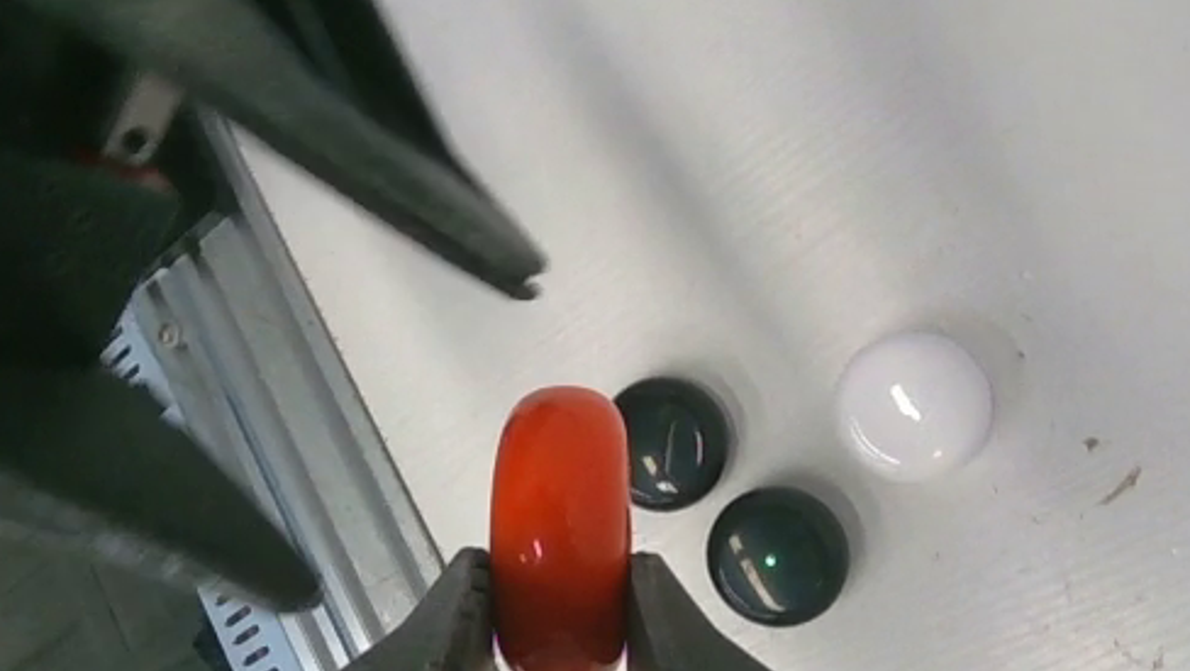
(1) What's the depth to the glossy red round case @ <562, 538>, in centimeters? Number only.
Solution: 13.1
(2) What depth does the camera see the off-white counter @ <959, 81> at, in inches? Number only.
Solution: 12.3
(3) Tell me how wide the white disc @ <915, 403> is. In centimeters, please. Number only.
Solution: 4.8
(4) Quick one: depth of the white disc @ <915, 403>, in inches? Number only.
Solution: 12.1
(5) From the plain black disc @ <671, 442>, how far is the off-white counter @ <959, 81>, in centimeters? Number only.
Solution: 15.4
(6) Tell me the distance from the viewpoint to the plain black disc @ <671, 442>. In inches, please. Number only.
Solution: 13.2
